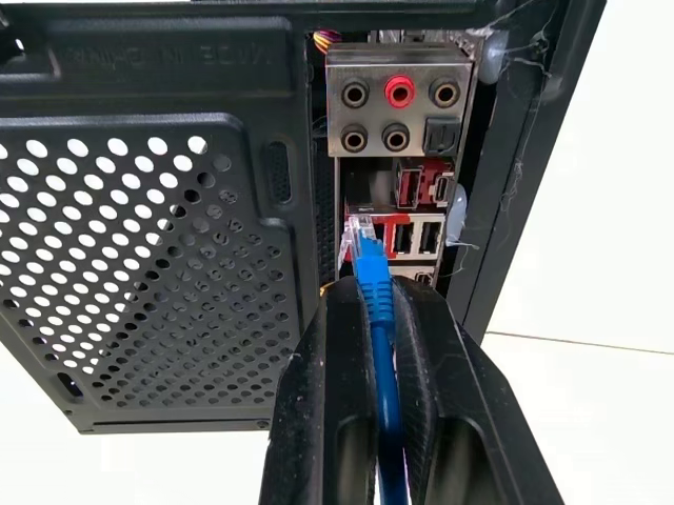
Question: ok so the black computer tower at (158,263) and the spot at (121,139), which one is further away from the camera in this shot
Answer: the black computer tower at (158,263)

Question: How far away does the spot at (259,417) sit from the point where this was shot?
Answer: ~203 millimetres

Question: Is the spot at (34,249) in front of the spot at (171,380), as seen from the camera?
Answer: yes

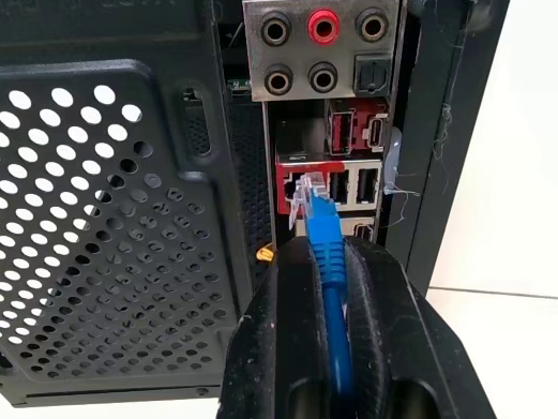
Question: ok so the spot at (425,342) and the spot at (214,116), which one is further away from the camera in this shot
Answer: the spot at (214,116)

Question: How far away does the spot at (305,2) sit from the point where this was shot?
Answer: ~98 millimetres

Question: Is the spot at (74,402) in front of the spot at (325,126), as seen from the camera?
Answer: no

